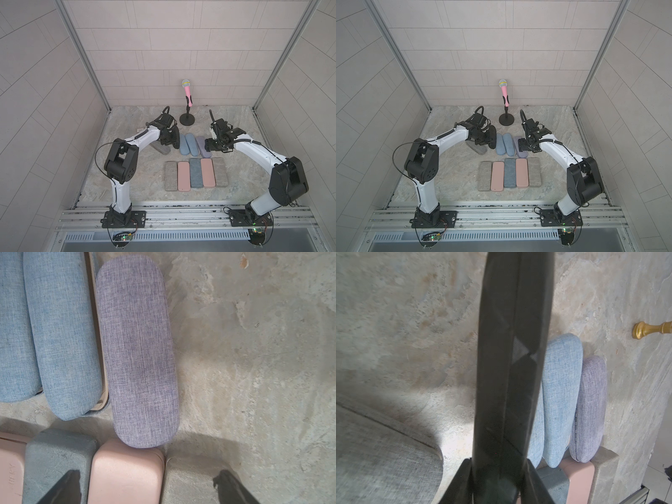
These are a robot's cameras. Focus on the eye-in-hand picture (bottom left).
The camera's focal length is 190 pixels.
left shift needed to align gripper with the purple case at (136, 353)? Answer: yes
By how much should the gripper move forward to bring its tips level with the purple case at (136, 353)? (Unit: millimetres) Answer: 85 millimetres
